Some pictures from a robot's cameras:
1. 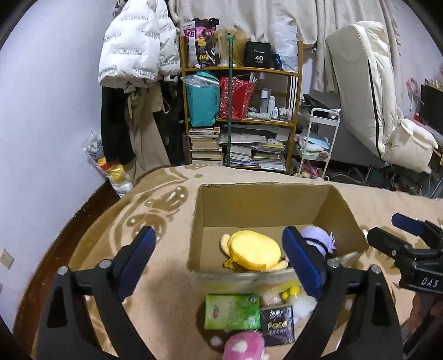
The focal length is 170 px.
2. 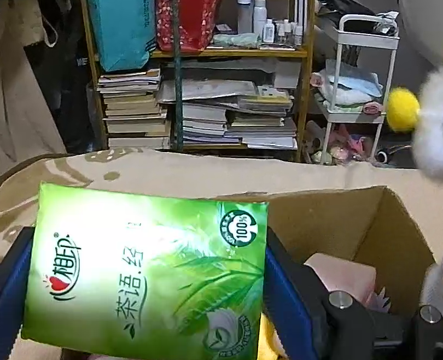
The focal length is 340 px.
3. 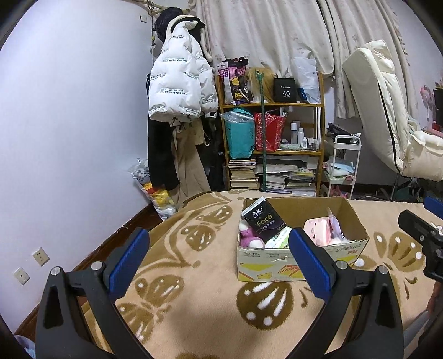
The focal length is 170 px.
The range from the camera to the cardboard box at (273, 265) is 25.2 centimetres.
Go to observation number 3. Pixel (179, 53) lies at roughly 73.7 centimetres from the camera.
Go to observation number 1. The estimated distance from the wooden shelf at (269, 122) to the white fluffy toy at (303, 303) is 97.3 centimetres.
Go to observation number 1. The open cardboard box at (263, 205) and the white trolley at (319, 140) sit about 87.7 centimetres from each other.
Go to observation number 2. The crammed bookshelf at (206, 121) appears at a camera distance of 109.7 centimetres.
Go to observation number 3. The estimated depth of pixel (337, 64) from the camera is 79.9 centimetres.
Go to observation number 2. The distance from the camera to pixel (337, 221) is 28.2 centimetres.
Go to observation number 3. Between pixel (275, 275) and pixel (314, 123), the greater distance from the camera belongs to pixel (314, 123).
